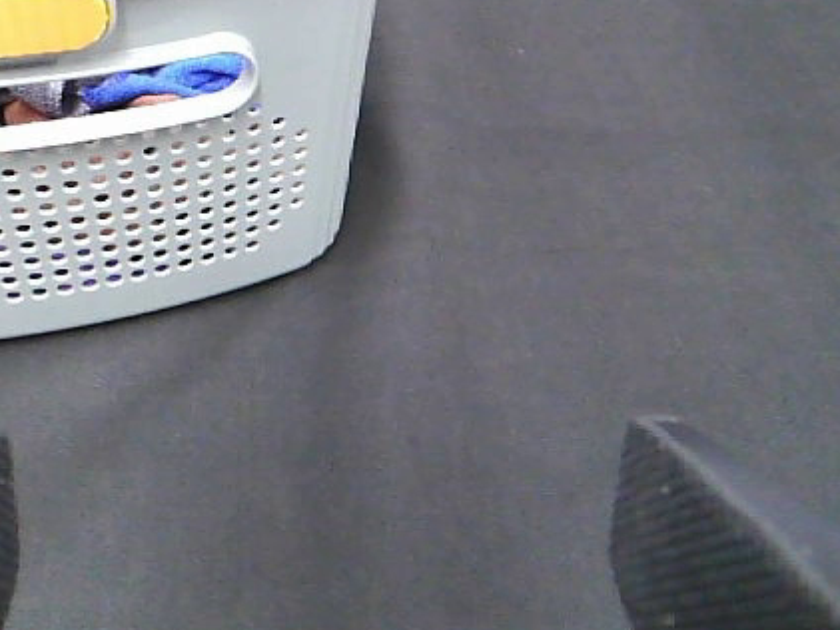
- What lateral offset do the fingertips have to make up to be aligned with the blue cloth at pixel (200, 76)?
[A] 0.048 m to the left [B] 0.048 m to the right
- A
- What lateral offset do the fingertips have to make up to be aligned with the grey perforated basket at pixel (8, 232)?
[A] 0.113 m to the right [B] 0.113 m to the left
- B
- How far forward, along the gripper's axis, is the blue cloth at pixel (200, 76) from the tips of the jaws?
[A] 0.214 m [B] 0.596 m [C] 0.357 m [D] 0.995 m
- C
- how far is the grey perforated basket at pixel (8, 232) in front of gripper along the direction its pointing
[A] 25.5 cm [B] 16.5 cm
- A
